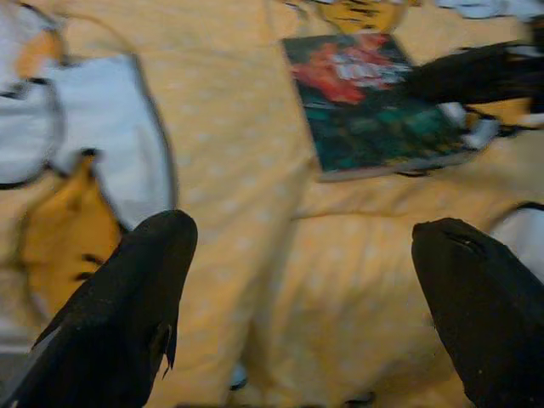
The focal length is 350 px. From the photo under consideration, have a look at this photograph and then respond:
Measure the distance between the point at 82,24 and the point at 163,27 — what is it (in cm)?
7.6

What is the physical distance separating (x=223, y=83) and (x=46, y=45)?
17.1 centimetres

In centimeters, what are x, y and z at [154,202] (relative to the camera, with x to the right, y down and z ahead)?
(-8.6, -0.2, 24.8)

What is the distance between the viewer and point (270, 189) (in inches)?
10.90

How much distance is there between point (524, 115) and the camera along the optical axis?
12.93 inches

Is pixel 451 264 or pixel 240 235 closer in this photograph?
pixel 451 264

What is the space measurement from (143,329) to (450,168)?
0.301 metres

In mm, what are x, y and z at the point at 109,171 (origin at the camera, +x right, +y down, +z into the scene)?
(-124, -25, 258)

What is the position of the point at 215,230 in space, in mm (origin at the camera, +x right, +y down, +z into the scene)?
(-43, 18, 249)

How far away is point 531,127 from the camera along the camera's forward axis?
322mm

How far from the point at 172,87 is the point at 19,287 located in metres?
0.207

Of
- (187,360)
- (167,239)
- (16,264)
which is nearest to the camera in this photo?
(167,239)

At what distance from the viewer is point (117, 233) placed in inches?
9.66

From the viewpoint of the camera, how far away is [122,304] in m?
0.061

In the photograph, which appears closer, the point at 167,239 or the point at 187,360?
the point at 167,239

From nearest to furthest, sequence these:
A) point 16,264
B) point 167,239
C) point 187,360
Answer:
point 167,239, point 187,360, point 16,264

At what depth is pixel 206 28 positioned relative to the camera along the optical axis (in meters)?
0.383

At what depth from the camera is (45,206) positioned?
0.860ft

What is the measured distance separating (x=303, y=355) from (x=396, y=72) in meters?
0.297

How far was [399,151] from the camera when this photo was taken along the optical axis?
308 millimetres

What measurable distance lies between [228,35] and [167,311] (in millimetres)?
375

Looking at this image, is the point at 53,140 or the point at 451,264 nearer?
the point at 451,264

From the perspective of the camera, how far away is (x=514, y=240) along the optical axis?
26.6 centimetres
